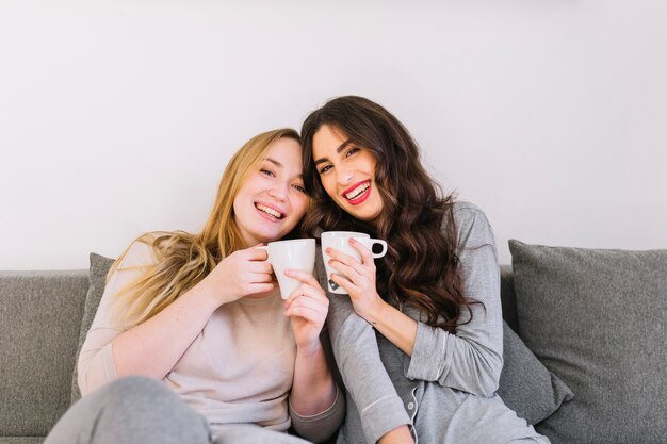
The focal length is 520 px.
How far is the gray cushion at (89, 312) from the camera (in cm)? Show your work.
Endpoints: (100, 255), (80, 398)
Actual size ≈ 38.3 cm
Size in the image = sqrt((100 - 80)^2 + (398 - 255)^2) = 144 px
Distance = focal length * actual size / size in the image = 520 * 38.3 / 144 = 138.3 cm
